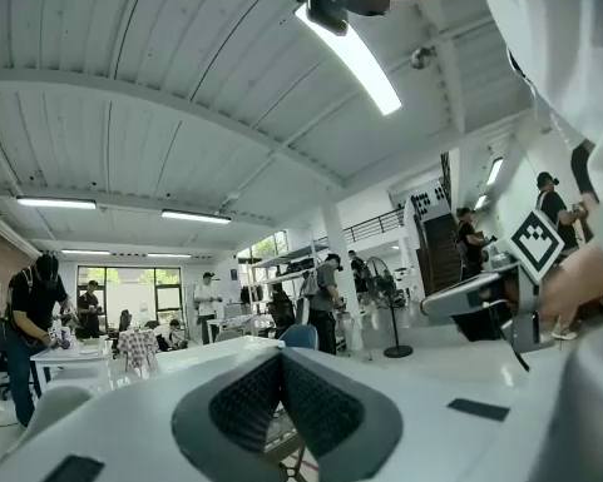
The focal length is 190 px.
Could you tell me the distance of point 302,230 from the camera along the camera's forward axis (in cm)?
581.5

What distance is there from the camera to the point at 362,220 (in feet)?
21.619

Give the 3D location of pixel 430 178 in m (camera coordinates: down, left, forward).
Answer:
(-2.196, -4.512, 5.948)

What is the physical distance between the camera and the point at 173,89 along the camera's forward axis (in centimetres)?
127.1

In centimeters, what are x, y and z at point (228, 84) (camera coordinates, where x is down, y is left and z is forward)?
(-150.1, 63.7, 143.2)

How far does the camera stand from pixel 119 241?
3462 millimetres

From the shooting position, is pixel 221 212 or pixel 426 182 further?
pixel 426 182

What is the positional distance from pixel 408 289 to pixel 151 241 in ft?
23.458

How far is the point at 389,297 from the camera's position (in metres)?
2.648

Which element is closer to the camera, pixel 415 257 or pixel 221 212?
pixel 221 212

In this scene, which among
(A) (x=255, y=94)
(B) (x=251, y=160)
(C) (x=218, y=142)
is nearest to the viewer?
(A) (x=255, y=94)

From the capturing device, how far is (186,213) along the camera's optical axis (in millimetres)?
2738

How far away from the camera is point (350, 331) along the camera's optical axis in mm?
3019

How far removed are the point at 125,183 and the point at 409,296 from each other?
668.3 cm

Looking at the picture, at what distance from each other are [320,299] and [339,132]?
220.2 centimetres

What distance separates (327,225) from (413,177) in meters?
4.429

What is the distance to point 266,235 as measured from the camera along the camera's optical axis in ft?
16.034

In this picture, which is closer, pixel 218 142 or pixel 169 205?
pixel 218 142

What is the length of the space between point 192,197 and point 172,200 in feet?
1.316

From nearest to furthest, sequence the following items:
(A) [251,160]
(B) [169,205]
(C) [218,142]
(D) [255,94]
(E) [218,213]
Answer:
(D) [255,94] → (C) [218,142] → (A) [251,160] → (B) [169,205] → (E) [218,213]

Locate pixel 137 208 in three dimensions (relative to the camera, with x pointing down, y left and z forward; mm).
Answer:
(-592, 2706, 2465)

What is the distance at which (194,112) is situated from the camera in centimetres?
146.8

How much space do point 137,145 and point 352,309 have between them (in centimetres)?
408.9
